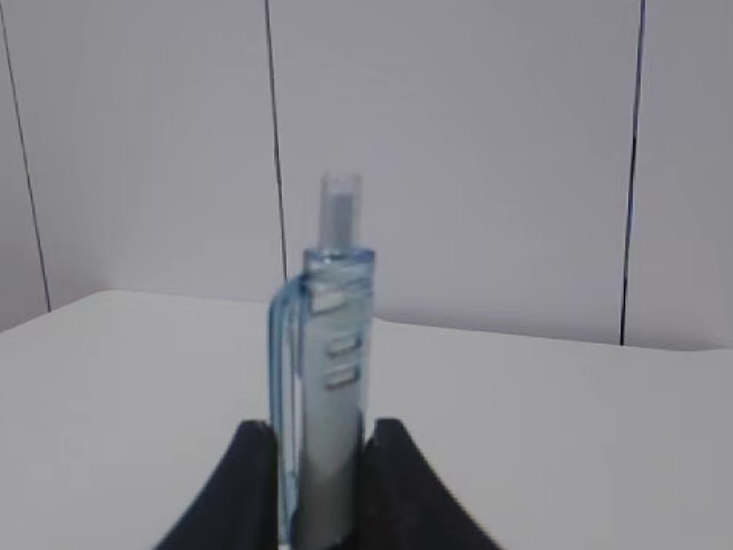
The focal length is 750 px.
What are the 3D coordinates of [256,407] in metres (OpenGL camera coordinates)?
(-0.100, -0.120, -0.680)

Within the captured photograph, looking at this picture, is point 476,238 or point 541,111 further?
point 476,238

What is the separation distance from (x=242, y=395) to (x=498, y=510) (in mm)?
281

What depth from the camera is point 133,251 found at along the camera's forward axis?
102.0cm

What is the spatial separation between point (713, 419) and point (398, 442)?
0.611 m

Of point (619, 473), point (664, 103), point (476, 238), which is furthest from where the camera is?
point (476, 238)

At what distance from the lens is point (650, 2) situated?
0.732 meters

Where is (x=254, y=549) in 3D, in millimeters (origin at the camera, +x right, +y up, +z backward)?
(-12, -30, -81)

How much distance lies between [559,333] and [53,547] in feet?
1.867

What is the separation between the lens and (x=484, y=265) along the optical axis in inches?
33.89

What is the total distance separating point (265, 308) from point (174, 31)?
0.354 m

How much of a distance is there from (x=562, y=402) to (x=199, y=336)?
414mm

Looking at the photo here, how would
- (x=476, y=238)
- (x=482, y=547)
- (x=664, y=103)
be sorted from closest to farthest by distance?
(x=482, y=547) → (x=664, y=103) → (x=476, y=238)

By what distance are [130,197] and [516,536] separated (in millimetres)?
701

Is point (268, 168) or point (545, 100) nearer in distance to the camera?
point (545, 100)

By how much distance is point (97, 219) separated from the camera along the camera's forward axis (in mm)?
1022

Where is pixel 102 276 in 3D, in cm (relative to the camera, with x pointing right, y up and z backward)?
(-37.4, -0.2, -105.2)

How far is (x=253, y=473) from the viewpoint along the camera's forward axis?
0.096 m

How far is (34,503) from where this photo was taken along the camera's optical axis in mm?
543

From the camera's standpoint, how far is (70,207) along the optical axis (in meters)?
1.031

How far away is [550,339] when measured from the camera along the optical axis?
0.827m

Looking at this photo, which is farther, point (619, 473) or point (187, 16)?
point (187, 16)

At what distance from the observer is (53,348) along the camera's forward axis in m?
0.847
